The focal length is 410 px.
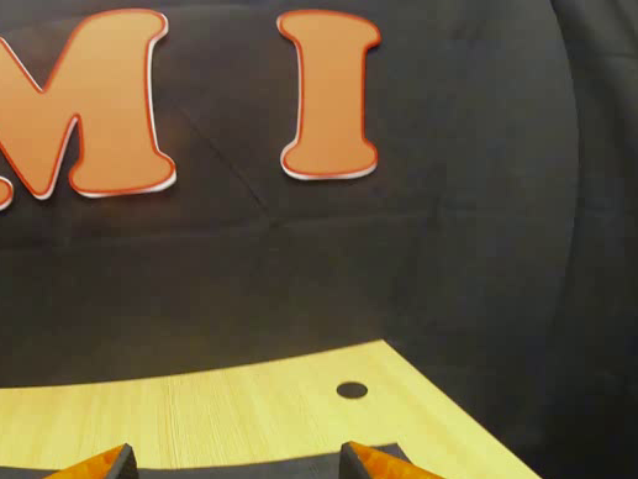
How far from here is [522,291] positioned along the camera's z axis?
2.425 feet

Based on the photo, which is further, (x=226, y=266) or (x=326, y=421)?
(x=226, y=266)

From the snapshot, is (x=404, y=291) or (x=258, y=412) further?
(x=404, y=291)

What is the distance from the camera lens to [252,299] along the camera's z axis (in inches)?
26.19

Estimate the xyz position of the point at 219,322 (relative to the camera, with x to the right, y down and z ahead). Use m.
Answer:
(-0.172, 0.165, 0.660)

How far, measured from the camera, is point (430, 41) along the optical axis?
2.043ft

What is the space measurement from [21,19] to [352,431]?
2.817 ft

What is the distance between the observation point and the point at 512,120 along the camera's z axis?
691mm

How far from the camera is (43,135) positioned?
1.466 feet

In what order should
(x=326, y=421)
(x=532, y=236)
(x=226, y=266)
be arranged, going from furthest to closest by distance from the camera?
(x=532, y=236), (x=226, y=266), (x=326, y=421)

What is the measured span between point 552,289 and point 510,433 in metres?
0.40

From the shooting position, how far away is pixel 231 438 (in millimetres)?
494

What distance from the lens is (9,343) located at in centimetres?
53.1

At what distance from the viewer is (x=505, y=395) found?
0.78 metres

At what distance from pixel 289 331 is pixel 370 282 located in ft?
0.61

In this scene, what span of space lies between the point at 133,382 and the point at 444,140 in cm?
77.4

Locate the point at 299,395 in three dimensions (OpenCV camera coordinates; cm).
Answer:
(-2.4, 29.3, 61.4)

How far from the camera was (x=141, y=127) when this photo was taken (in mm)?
500

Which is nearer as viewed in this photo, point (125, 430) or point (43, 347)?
point (125, 430)

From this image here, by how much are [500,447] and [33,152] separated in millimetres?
818

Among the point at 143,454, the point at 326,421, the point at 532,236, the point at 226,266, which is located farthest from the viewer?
the point at 532,236

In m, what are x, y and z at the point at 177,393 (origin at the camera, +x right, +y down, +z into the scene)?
(-0.239, 0.304, 0.609)

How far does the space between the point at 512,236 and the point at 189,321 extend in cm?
64.1
